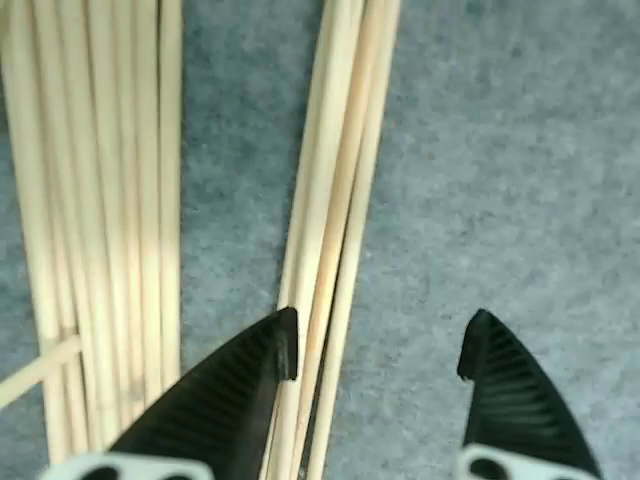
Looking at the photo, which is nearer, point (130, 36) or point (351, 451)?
point (130, 36)

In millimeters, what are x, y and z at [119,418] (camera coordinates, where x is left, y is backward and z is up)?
(69, -148, -58)

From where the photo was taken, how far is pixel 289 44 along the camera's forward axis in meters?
0.12

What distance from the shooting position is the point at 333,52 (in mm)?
113

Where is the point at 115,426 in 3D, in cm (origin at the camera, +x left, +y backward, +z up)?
(7.0, -14.8, -6.1)

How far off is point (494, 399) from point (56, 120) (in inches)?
4.98

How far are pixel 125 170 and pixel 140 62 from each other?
1.14 inches

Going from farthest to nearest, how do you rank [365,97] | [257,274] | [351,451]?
[351,451] > [257,274] > [365,97]

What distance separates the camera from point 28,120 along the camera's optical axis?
0.12m

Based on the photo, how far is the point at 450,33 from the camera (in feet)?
0.42

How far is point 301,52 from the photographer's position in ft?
0.41

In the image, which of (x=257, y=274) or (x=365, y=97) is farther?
(x=257, y=274)

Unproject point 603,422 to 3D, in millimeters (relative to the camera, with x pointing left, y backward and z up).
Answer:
(-107, -176, -71)

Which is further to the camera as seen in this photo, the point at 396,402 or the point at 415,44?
the point at 396,402

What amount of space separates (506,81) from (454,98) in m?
0.02

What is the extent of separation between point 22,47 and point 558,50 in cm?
14.6

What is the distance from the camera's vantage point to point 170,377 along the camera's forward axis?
149mm

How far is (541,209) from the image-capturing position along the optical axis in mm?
147

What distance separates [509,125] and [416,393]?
9.7cm

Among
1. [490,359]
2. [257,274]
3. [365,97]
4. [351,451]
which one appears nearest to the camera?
[490,359]

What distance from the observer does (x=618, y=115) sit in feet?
0.46

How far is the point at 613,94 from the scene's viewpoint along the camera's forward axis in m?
0.14
